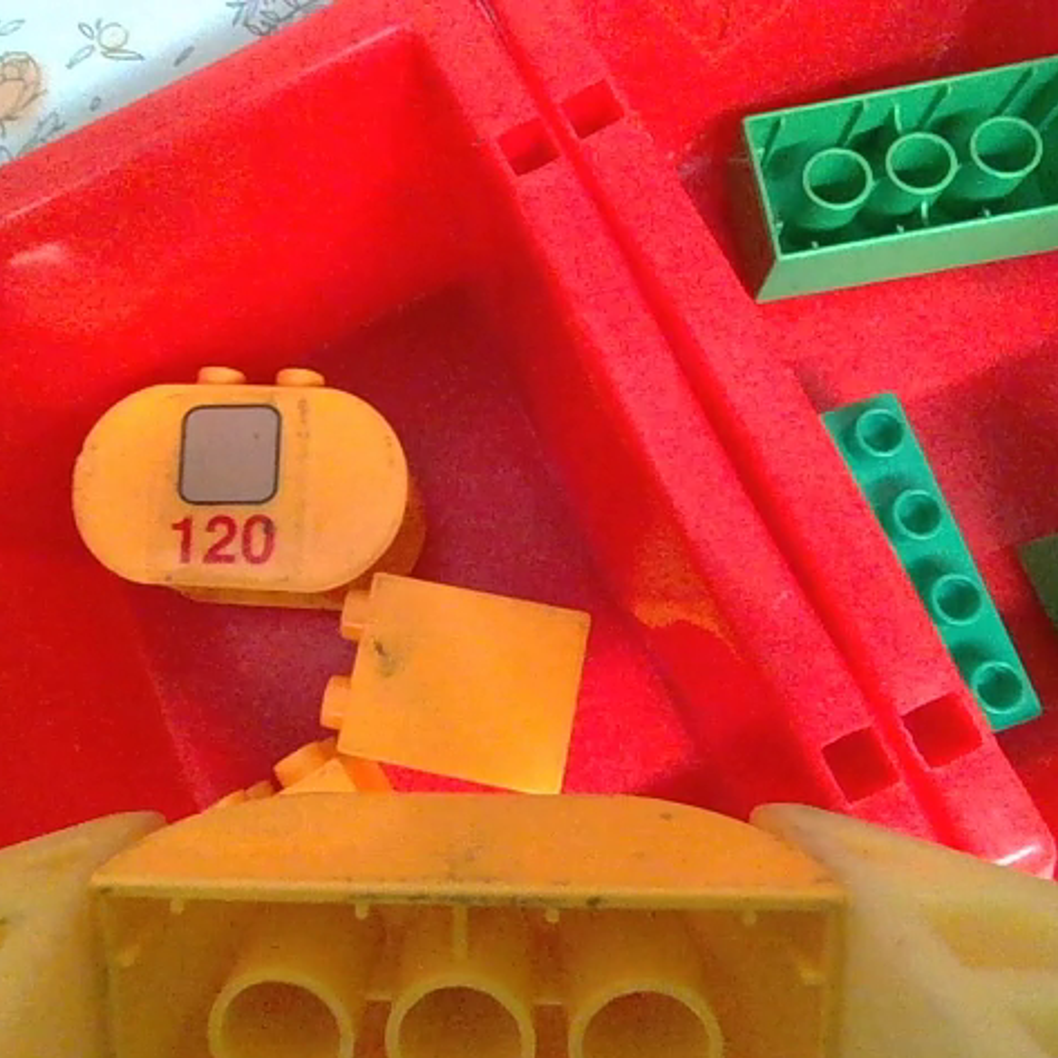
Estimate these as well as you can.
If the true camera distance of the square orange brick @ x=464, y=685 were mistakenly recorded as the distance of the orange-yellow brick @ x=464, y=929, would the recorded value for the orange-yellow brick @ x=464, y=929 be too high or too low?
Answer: Too high.
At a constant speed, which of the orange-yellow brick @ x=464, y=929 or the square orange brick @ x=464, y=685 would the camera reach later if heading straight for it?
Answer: The square orange brick.
